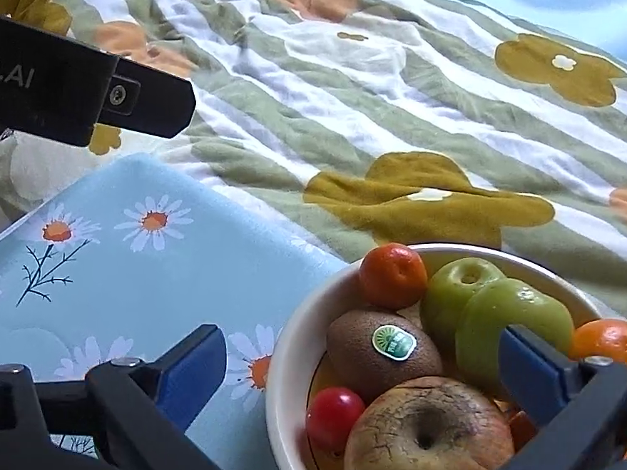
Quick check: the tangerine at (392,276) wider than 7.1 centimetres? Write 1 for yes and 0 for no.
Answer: 0
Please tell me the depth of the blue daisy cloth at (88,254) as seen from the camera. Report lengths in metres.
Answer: 0.325 metres
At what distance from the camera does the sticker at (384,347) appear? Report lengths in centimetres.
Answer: 25.0 centimetres
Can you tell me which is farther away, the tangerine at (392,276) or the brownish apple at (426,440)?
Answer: the tangerine
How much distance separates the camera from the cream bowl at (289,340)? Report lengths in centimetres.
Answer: 25.7 centimetres
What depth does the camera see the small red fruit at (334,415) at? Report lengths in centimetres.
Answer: 23.0 centimetres
